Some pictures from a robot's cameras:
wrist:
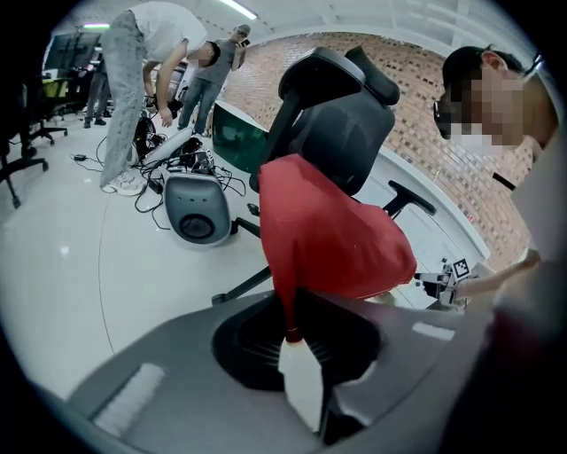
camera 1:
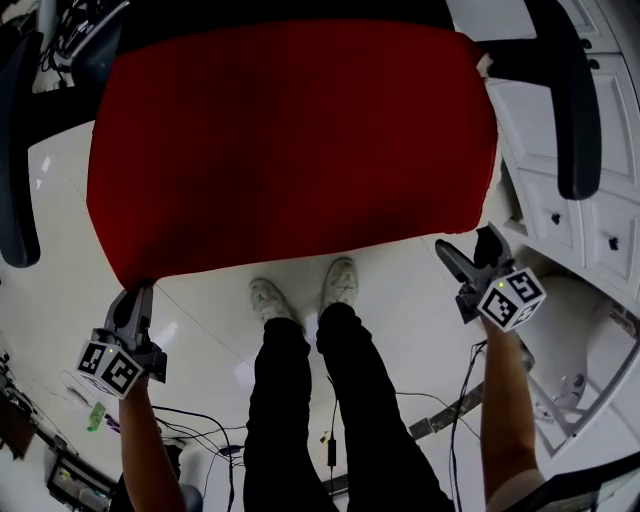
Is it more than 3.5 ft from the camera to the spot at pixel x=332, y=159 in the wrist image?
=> No.
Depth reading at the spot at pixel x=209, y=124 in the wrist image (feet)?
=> 6.2
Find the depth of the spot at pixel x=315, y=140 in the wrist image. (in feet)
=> 1.5
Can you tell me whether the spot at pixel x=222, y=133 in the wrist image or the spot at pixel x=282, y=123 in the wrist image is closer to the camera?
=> spot at pixel x=282, y=123 in the wrist image
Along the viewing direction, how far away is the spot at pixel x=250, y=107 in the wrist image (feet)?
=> 6.3
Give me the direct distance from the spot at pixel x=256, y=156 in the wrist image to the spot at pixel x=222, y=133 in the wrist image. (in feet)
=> 2.1
